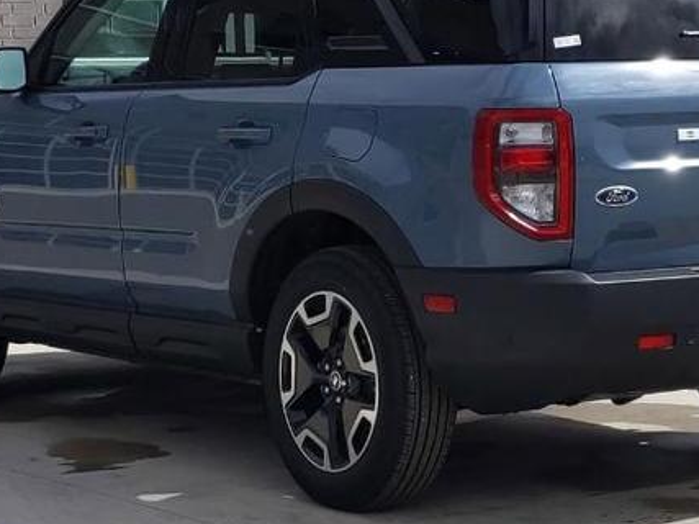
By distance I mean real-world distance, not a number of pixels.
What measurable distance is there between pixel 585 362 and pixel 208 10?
2147 mm

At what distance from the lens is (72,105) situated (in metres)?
8.38

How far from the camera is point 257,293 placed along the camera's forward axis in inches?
294

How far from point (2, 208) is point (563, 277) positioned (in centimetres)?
308

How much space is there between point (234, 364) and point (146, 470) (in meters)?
0.60

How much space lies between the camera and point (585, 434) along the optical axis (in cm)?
859

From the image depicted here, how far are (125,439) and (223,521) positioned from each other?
1.66m

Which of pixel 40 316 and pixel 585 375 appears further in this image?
pixel 40 316

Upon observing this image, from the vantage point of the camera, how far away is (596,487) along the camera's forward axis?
24.7 ft

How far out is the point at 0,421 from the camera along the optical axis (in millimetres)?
9050

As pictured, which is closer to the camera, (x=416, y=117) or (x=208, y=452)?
(x=416, y=117)

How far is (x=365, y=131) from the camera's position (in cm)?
689

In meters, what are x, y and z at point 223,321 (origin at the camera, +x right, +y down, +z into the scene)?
(-0.43, 0.21, 7.61)

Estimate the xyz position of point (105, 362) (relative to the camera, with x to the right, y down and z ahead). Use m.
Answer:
(-1.19, 0.49, 10.78)

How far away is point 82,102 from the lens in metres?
8.33

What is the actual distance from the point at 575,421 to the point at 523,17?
8.77 ft

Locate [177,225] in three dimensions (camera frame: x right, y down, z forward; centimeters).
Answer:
(-60, -13, 777)

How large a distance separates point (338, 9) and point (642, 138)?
4.05 ft

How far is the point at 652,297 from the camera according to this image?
6.51 m

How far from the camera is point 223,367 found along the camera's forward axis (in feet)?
25.2

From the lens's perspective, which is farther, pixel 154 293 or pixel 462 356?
pixel 154 293
